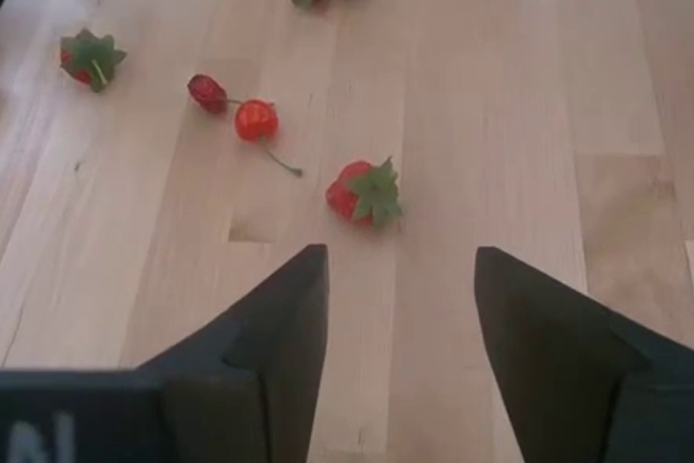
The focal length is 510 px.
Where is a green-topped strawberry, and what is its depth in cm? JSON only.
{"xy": [91, 57], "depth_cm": 32.8}
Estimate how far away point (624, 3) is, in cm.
31.5
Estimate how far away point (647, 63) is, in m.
0.294
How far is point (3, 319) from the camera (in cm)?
28.1
